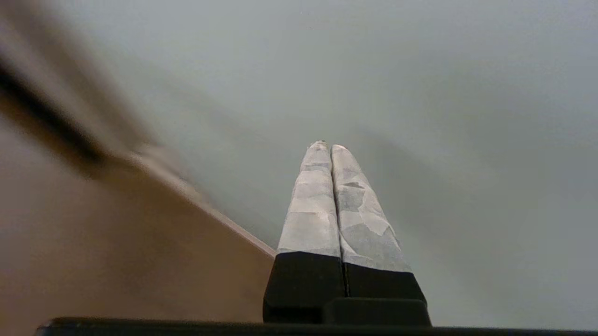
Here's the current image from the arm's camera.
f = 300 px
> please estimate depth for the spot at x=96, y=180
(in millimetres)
The depth is 956mm.
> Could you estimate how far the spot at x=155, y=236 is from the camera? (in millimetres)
936mm from the camera.
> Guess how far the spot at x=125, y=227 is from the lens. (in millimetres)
I'd say 949mm.
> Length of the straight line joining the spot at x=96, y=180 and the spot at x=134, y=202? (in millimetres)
~134mm
